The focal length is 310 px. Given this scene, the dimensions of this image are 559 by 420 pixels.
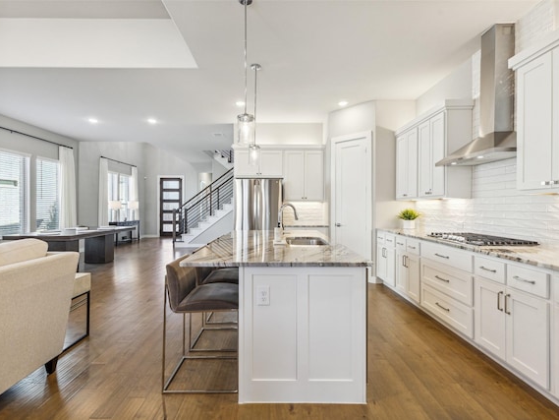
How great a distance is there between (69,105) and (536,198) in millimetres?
6622

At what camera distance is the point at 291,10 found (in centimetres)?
277

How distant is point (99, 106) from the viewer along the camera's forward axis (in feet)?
17.9

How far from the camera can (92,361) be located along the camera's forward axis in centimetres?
249

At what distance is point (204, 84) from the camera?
4.44 meters

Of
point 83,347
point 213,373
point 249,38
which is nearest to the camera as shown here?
point 213,373

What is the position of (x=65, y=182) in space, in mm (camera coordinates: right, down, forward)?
(-5272, -675, 7725)

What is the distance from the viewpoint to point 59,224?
24.9 feet

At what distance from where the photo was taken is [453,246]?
283cm

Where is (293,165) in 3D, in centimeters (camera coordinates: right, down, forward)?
(27, -85, 609)

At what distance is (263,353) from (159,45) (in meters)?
3.71

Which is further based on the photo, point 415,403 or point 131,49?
point 131,49

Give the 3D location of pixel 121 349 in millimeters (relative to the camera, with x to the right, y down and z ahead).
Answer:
(-1365, 1204, 2710)

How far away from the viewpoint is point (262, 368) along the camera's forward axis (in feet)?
6.39

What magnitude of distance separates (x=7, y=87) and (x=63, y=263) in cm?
402

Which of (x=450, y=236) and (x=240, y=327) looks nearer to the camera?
(x=240, y=327)

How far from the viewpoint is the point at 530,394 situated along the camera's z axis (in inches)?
80.8

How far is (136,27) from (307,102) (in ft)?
8.67

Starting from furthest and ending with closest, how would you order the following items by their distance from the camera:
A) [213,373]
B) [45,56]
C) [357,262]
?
1. [45,56]
2. [213,373]
3. [357,262]

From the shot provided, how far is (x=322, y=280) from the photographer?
6.34 ft

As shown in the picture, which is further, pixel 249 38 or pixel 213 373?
pixel 249 38

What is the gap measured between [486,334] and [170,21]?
4567mm

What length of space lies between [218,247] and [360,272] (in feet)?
3.88
